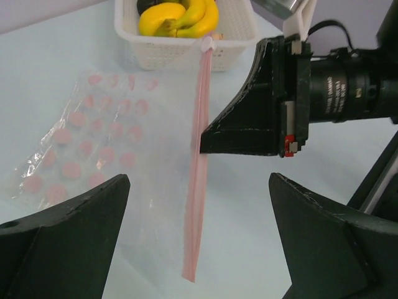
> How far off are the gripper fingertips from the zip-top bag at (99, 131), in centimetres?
The fingertips are 31.6cm from the zip-top bag at (99, 131).
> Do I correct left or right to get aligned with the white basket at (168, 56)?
My answer: left.
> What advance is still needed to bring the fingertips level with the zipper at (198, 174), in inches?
2.3in or so.
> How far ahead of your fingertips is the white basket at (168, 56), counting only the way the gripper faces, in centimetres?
That'd be 34.3cm.
